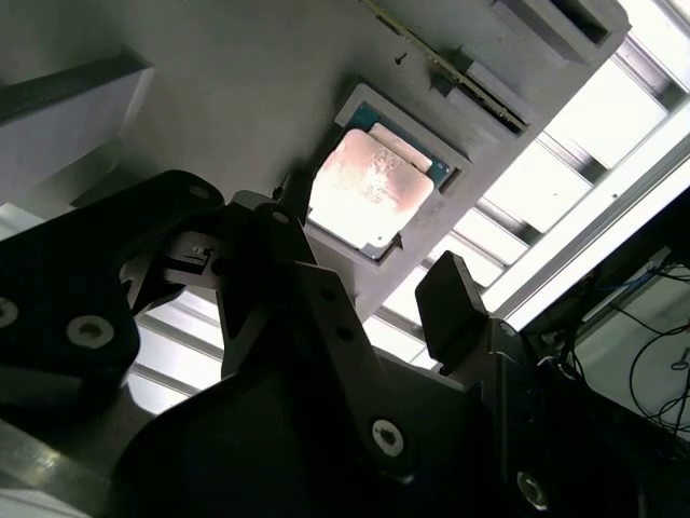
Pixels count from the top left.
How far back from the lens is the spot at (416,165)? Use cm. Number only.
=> 16.9
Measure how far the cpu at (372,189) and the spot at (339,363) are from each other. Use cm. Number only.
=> 10.9
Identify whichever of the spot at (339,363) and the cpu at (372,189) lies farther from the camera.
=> cpu at (372,189)
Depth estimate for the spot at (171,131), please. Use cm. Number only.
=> 17.5
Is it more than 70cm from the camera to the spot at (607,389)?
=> yes
